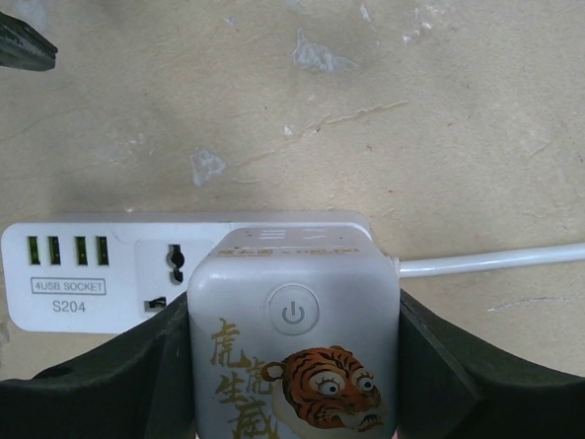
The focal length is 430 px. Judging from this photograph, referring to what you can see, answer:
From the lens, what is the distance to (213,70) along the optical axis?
0.195m

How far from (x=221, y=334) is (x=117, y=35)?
15.8 centimetres

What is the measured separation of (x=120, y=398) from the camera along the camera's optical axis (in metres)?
0.067

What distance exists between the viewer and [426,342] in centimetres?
9.0

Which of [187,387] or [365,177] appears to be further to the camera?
[365,177]

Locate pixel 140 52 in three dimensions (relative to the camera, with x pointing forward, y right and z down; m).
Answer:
(0.198, -0.070, -0.077)

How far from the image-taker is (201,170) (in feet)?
0.662

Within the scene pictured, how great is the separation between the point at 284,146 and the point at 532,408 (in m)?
0.160

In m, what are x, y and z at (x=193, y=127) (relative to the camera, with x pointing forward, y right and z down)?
(0.199, -0.046, -0.042)

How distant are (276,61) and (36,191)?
13.5 cm

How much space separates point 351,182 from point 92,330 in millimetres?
131

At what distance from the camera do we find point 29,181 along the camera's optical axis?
214 mm

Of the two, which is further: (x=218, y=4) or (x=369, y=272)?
(x=218, y=4)

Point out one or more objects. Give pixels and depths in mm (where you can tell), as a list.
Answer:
- white cord (568, 253)
- strip (104, 272): 181 mm
- plug (293, 313): 107 mm

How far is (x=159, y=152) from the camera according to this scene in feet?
0.667

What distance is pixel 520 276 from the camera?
0.622 feet

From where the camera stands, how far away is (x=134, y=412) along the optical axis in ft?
0.238
